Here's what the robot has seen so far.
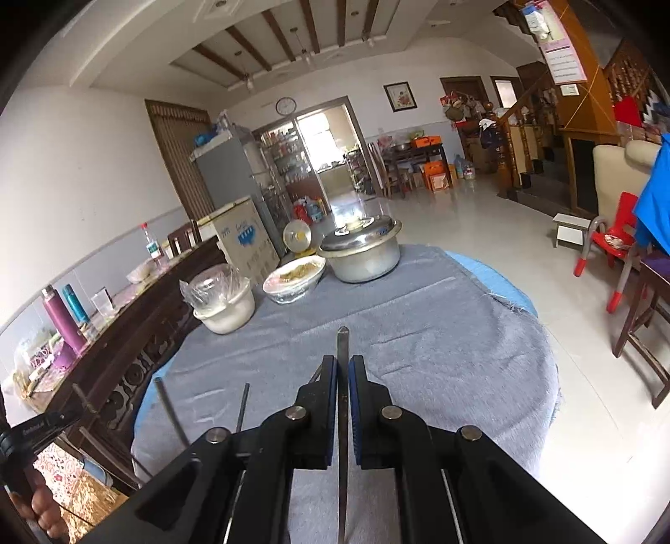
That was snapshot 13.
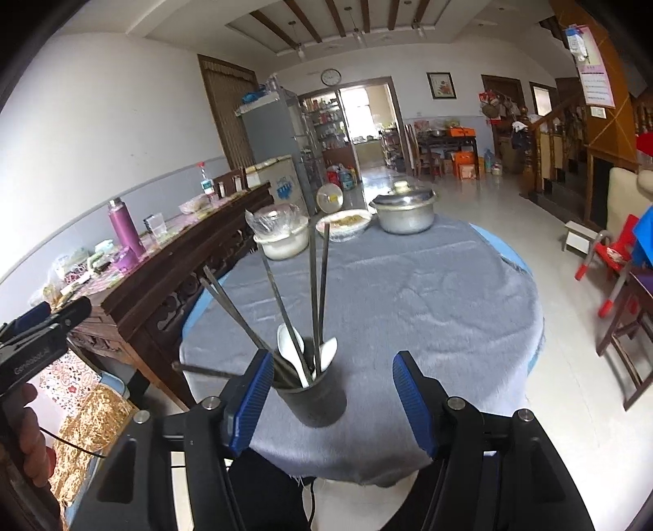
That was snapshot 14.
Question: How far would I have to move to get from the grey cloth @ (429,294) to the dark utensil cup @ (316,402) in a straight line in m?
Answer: 0.32 meters.

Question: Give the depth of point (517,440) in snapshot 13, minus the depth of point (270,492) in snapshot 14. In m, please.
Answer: -0.10 meters.

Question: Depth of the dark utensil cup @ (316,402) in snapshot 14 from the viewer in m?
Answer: 0.26 meters.

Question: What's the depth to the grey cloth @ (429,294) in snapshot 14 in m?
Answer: 0.47 meters.

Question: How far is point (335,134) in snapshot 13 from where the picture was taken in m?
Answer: 4.23 meters.

